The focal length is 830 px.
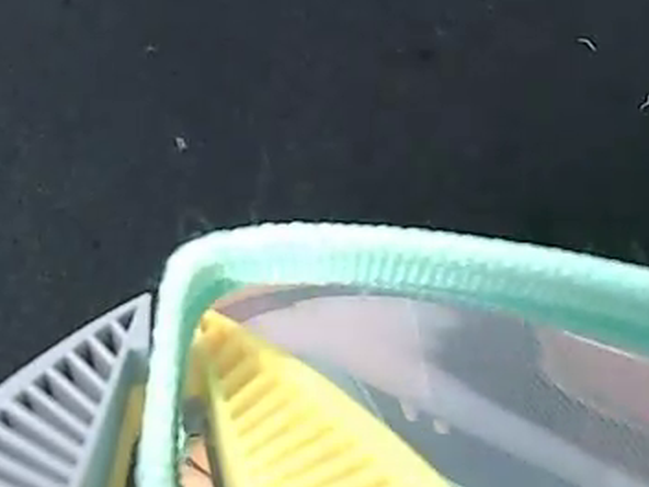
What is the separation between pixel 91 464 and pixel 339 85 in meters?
0.205

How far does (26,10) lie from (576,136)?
193 mm

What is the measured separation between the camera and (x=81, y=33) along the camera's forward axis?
27.8cm

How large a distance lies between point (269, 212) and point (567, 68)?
11.4 centimetres

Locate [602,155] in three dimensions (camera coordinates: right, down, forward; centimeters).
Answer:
(9.1, -3.0, 29.2)

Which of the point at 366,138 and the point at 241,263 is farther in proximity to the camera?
the point at 366,138

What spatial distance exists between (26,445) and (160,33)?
208 mm

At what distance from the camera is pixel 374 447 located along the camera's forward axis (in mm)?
103

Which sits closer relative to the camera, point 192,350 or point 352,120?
point 192,350

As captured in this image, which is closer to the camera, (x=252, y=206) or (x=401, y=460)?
(x=401, y=460)

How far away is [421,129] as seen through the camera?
28.6cm

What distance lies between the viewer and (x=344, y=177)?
279 mm

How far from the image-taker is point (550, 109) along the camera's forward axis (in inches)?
11.55

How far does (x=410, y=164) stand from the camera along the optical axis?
283mm

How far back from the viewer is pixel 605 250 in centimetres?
28.5

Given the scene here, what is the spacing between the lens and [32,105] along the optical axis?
271 millimetres

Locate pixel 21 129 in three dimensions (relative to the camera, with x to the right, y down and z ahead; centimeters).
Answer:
(-10.1, -3.8, 26.9)

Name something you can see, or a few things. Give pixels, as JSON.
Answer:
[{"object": "held-open pouch", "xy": [469, 274]}]
